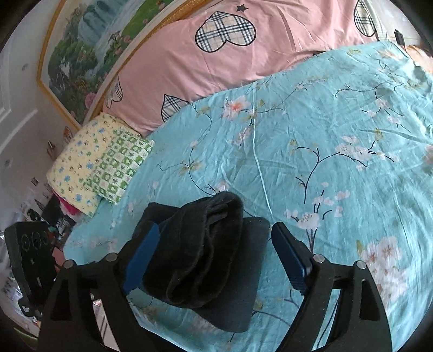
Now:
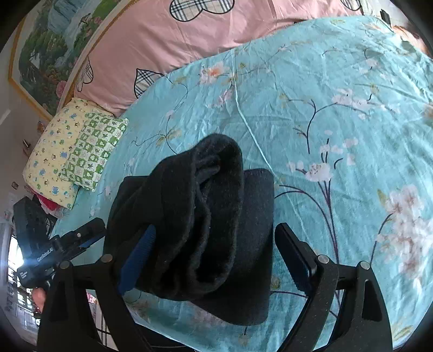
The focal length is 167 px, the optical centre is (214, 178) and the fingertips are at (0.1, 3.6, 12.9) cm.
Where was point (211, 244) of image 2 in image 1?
[212, 270]
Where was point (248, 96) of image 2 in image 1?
[264, 138]
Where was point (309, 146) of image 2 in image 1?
[306, 196]
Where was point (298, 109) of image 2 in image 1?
[303, 158]
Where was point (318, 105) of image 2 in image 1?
[321, 155]
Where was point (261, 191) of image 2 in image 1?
[255, 236]
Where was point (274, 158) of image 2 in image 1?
[275, 205]
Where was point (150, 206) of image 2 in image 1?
[171, 238]
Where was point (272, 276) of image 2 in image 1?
[256, 299]
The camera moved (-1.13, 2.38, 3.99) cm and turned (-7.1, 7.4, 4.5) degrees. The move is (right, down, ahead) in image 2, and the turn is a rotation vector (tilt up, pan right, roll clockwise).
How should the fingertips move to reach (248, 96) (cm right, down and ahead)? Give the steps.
In image 1: (264, 138)
Lens distortion: too large to triangulate
Depth by eye ~ 26.2 cm
Right of the camera ~ 5.9 cm
Down from the camera ~ -14.3 cm
Offset = (right, down, depth) - fingertips = (5.9, -14.3, 26.2) - (0.1, 3.6, 12.9) = (5.8, -17.9, 13.3) cm
Would the fingertips close on that exact spot? no
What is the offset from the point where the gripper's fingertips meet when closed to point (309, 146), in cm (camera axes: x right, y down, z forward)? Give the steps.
In image 1: (306, 196)
Lens distortion: significant, but it mostly cancels in the depth
Corrected for the turn = (306, 196) rotated by (7.1, -7.4, -4.5) degrees = (280, 169)
Disparity in x = 280 - 309 = -29 px
Pixels from centre = 280 - 214 = 66 px
Depth = (focal length * move right - pixels from centre * move ahead) / disparity = (167 * (-1.13) - 66 * 3.99) / (-29) = (-188.71 - 263.34) / (-29) = -452.05 / (-29) = 15.6 cm
Right of the camera ~ 10.2 cm
Down from the camera ~ -3.5 cm
Offset = (right, down, depth) - fingertips = (10.2, -3.5, 15.6) - (0.1, 3.6, 12.9) = (10.1, -7.1, 2.7) cm
Would the fingertips close on that exact spot? no
